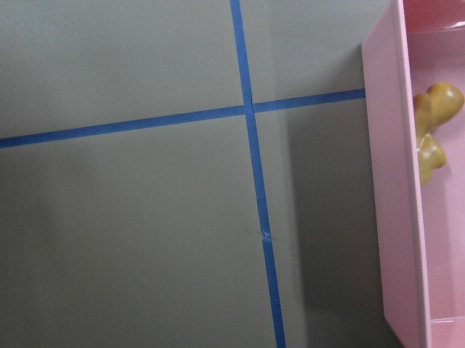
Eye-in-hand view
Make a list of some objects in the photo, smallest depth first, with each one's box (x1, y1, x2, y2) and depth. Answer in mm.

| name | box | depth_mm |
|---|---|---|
| yellow ginger root | [413, 83, 465, 185] | 311 |
| pink plastic box | [362, 0, 465, 348] | 341 |
| blue tape | [230, 0, 286, 348] | 349 |
| blue tape | [254, 89, 365, 112] | 349 |
| blue tape | [0, 106, 244, 149] | 351 |

